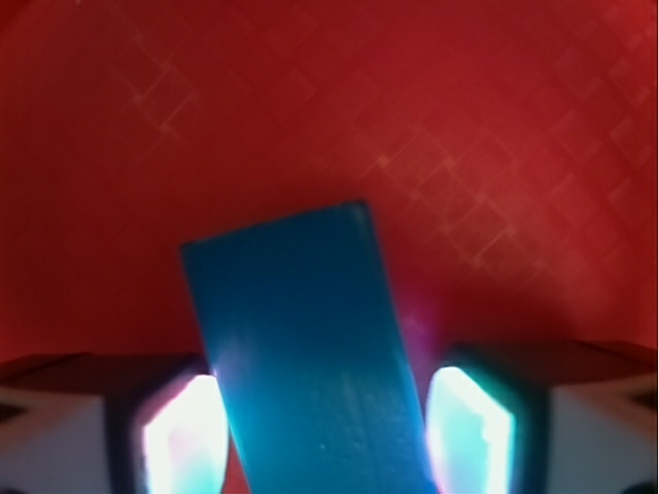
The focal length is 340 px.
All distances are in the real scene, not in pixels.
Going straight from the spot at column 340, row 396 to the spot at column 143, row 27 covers 9 cm.
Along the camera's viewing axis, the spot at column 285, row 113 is 7 cm out.
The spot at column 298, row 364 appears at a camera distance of 7 cm.
